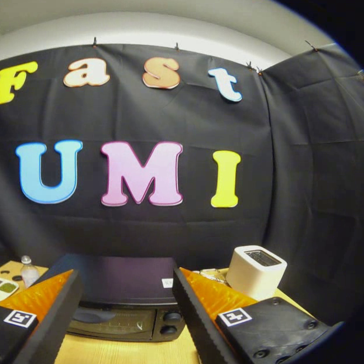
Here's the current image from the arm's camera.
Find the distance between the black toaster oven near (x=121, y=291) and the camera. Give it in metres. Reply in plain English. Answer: From the lens, the black toaster oven near (x=121, y=291) is about 0.301 m away.
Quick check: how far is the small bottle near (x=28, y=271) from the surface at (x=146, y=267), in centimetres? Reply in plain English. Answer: As the crow flies, the small bottle near (x=28, y=271) to the surface at (x=146, y=267) is 35.7 cm.
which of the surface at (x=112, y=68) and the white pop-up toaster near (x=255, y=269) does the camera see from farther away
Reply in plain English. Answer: In terms of distance to the camera, between the surface at (x=112, y=68) and the white pop-up toaster near (x=255, y=269) the larger belongs to the surface at (x=112, y=68).
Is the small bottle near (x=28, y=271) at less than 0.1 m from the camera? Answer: No.
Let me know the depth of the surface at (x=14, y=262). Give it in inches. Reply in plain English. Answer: From where the picture was taken, the surface at (x=14, y=262) is about 21.6 in away.
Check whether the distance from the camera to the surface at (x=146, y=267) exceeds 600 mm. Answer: No.
